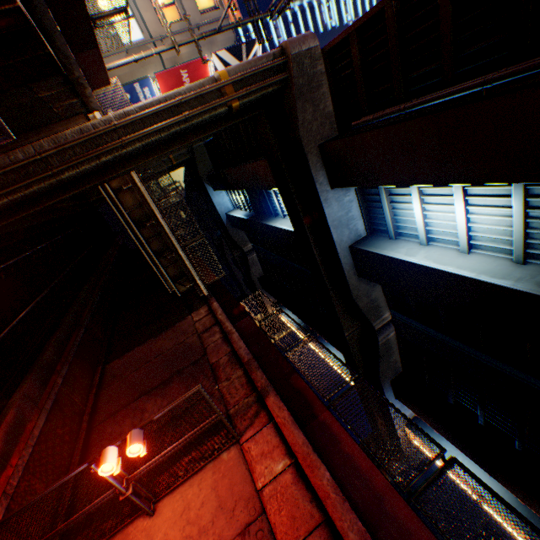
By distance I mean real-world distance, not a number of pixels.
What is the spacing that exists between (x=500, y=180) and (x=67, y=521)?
42.1ft

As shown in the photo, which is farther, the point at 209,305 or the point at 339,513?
the point at 209,305

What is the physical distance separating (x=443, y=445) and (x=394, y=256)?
1663cm

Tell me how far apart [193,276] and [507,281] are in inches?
518

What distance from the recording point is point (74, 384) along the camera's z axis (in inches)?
417

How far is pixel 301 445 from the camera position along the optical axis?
237 inches

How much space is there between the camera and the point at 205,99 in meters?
10.8

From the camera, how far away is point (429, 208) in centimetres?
1122

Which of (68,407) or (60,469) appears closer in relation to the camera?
(60,469)

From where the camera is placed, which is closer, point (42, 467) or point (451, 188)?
point (42, 467)

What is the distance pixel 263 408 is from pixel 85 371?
353 inches

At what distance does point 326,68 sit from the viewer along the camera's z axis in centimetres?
1177

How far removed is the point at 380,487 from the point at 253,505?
2593 millimetres

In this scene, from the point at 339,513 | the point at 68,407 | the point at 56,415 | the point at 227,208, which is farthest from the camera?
the point at 227,208

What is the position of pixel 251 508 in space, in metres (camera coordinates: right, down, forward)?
(-0.37, 4.92, 5.57)

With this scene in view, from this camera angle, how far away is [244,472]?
623 centimetres

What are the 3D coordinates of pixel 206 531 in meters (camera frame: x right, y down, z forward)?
(-1.31, 5.37, 5.54)

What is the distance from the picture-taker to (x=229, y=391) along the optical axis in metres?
8.48

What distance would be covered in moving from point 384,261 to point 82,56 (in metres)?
13.3

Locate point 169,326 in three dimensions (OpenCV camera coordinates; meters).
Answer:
(-5.25, 2.92, 14.05)

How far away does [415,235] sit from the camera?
41.3 ft

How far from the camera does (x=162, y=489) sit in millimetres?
6660

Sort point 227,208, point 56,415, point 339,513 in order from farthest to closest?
point 227,208, point 56,415, point 339,513
